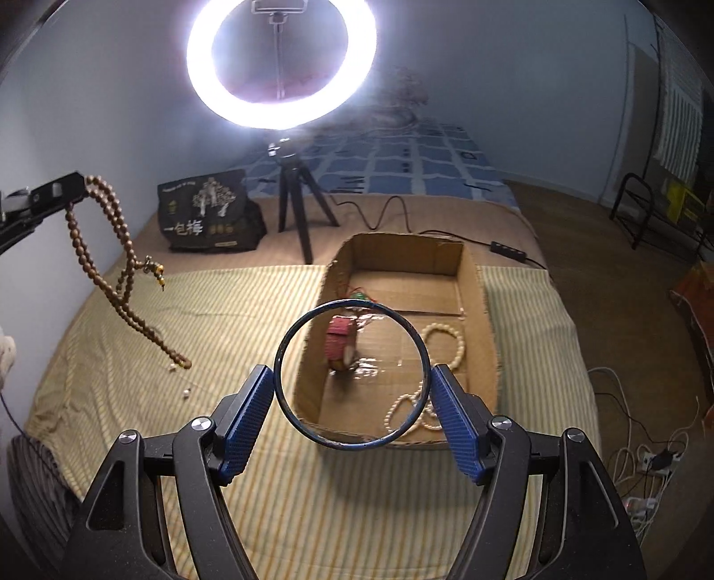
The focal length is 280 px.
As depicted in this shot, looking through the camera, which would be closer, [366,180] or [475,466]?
[475,466]

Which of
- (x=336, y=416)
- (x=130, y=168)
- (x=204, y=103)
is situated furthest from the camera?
(x=130, y=168)

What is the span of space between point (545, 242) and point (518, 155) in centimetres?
72.6

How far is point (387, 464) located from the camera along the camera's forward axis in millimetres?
225

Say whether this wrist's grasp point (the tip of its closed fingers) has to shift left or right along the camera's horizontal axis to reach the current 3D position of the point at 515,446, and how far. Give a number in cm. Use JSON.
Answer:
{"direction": "right", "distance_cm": 4.5}

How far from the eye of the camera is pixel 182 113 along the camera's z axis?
63.8 centimetres

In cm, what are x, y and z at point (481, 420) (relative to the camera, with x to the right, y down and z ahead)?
(4.1, 3.9, 7.3)

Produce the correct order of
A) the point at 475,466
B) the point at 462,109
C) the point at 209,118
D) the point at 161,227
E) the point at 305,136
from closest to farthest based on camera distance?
the point at 475,466 < the point at 161,227 < the point at 209,118 < the point at 305,136 < the point at 462,109

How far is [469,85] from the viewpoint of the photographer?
3.534ft

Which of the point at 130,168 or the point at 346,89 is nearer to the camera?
the point at 346,89

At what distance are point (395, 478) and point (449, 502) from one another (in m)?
0.059

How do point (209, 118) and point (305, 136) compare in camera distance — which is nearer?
point (209, 118)

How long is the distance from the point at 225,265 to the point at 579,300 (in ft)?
3.598

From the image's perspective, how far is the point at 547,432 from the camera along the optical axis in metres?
0.217

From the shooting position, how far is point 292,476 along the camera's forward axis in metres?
0.222

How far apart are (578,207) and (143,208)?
2.132 m

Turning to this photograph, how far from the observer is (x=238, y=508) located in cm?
19.4

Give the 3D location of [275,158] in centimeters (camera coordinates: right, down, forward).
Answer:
(-11.8, -21.4, 37.7)

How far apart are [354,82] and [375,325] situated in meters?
0.324

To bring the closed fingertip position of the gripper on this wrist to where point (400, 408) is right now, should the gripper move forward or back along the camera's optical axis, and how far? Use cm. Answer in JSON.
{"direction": "forward", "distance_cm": 12.8}

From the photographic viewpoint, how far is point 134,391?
0.934 ft

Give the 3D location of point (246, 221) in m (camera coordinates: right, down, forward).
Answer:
(-0.183, -0.133, 0.446)

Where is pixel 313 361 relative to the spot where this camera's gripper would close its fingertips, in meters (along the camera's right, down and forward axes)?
(-0.038, 0.028, 0.137)

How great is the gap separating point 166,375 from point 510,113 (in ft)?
6.049

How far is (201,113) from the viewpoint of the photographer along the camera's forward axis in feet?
2.380

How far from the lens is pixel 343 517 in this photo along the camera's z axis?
0.627 feet

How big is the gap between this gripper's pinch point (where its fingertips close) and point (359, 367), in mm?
172
